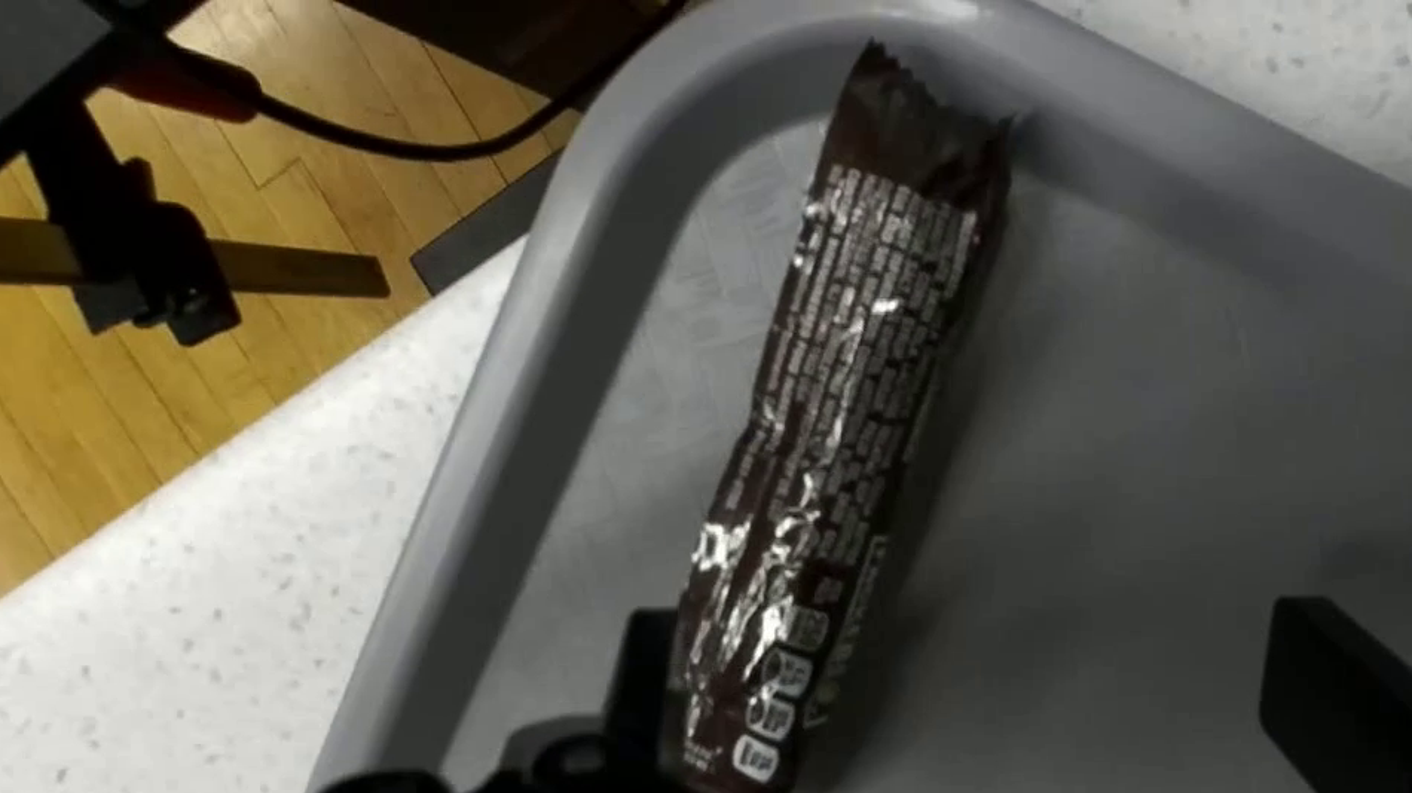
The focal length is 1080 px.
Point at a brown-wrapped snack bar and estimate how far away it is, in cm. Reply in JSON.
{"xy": [910, 173], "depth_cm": 16.5}
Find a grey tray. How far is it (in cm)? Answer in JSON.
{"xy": [1299, 395], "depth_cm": 18.8}
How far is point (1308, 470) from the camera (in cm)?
19.0
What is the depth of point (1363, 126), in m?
0.180
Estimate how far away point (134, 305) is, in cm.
32.3
